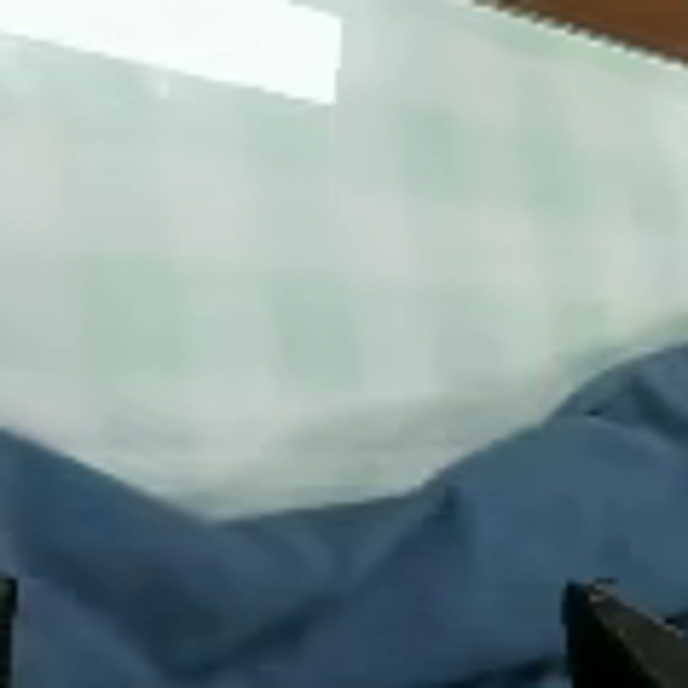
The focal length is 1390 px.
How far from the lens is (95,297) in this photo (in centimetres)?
41.6

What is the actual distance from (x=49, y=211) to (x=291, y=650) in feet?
0.50

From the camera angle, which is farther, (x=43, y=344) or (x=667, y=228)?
(x=667, y=228)

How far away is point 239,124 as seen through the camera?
0.48m

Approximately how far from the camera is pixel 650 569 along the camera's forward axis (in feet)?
1.79

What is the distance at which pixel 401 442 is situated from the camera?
484mm

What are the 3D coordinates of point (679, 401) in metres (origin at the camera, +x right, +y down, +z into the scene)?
(0.141, 0.024, 0.589)

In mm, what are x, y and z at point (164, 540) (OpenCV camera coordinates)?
(-52, 57, 398)

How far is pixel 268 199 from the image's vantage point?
0.47m

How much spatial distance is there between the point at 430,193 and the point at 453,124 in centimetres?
3.8

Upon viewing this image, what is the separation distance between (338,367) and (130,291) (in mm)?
83

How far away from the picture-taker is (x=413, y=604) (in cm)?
45.7

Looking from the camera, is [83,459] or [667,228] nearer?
[83,459]

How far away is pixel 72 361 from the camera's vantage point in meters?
0.40

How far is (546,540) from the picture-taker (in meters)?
0.51

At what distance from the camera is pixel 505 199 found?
56.2cm

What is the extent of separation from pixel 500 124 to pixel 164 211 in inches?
7.21

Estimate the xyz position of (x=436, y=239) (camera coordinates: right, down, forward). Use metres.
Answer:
(0.035, -0.039, 0.527)

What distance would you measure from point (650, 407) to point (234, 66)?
225 millimetres

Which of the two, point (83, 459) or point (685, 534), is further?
point (685, 534)

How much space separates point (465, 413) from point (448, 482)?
0.105 ft
